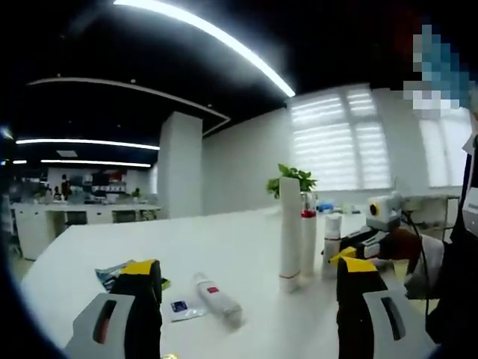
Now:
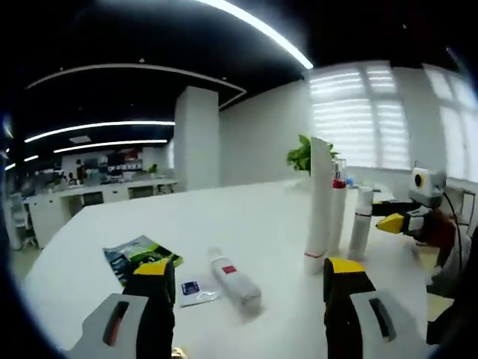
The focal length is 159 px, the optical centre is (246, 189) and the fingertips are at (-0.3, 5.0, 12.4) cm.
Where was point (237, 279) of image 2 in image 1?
[219, 297]
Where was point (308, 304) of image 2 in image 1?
[284, 317]
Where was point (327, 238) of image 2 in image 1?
[299, 261]
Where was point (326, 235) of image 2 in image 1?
[297, 258]
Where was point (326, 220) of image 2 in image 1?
[297, 245]
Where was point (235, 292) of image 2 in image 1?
[218, 308]
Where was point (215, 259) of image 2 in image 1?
[200, 281]
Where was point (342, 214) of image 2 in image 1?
[314, 238]
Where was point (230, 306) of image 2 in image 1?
[214, 320]
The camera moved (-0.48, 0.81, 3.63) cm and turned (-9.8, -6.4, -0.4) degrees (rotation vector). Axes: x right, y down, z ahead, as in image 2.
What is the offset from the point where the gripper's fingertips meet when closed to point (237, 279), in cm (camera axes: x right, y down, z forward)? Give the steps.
In image 1: (219, 297)
Lens distortion: too large to triangulate
Depth by eye ≈ 16.1 cm
Right of the camera ≈ -1.1 cm
Down from the camera ≈ 10.4 cm
Offset = (right, down, depth) - fingertips = (-1.1, 10.4, 16.1) - (-0.3, 5.0, 12.4) = (-0.8, 5.4, 3.7) cm
Between the fingers? no
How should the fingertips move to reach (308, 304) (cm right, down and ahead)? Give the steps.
In image 1: (284, 317)
Lens distortion: too large to triangulate
Depth by eye ≈ 14.1 cm
Right of the camera ≈ 7.3 cm
Down from the camera ≈ 13.5 cm
Offset = (right, down, depth) - fingertips = (7.3, 13.5, 14.1) - (-0.3, 5.0, 12.4) = (7.6, 8.5, 1.7) cm
Between the fingers? no
